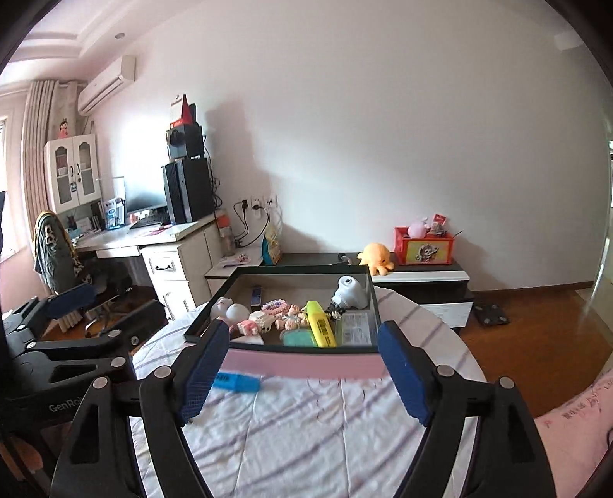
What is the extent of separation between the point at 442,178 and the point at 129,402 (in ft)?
5.194

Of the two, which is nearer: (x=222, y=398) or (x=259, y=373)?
(x=222, y=398)

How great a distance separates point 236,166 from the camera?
142.5 cm

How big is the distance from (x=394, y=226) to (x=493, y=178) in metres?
0.817

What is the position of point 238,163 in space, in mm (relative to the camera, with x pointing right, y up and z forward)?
(-433, 549, 1419)

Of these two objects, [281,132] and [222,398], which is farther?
[281,132]

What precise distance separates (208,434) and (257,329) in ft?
0.571

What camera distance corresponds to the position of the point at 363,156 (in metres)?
1.299

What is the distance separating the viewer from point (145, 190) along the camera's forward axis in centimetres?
141.5

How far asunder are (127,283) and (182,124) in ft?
4.096

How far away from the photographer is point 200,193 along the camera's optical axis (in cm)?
130.5

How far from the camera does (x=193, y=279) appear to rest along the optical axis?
3.875ft

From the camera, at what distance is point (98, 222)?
1.690 metres

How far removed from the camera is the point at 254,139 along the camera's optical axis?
4.444ft

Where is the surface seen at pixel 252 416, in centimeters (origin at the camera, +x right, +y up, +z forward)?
(-6.3, -19.9, 22.7)

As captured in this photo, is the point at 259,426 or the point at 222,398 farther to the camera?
the point at 222,398

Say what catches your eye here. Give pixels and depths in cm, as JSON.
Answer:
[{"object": "low cabinet", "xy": [423, 276], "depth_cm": 112.9}, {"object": "black hair clip", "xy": [334, 313], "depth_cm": 36.1}, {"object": "desk", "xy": [152, 237], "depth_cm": 108.4}]

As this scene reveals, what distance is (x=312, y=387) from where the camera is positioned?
27.1 centimetres
